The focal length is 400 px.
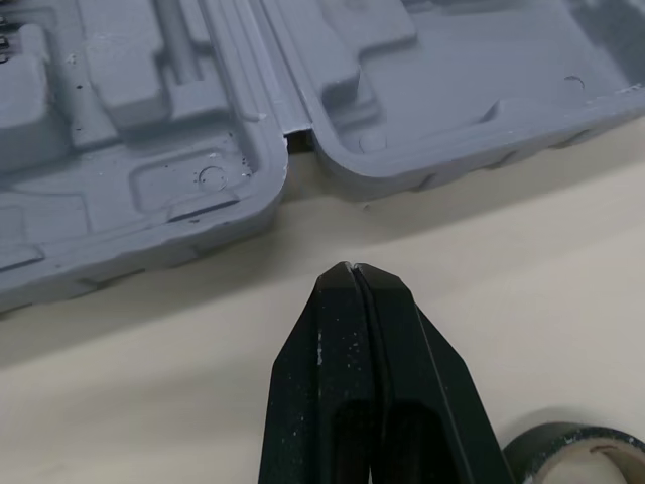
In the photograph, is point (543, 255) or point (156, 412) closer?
point (156, 412)

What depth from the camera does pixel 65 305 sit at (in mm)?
96

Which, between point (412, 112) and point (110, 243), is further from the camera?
point (412, 112)

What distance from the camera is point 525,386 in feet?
0.329

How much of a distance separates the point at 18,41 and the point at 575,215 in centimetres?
17.1

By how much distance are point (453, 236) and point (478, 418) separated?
0.064 m

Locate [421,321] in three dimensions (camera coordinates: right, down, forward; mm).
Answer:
(17, 13, 69)

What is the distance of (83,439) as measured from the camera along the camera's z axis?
0.286ft

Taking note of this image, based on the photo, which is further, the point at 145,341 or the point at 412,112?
the point at 412,112

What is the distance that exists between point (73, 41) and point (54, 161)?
1.44 inches

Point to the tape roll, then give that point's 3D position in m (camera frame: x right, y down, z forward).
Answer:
(567, 452), at (0.057, 0.048, 0.090)

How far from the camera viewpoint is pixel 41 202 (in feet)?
0.316

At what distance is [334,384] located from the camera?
5.7 centimetres

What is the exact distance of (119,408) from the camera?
8.9 cm

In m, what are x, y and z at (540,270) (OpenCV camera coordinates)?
(0.063, 0.007, 0.113)

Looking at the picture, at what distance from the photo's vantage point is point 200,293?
0.099 metres

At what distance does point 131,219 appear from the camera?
0.318ft

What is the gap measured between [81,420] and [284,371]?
5.8cm
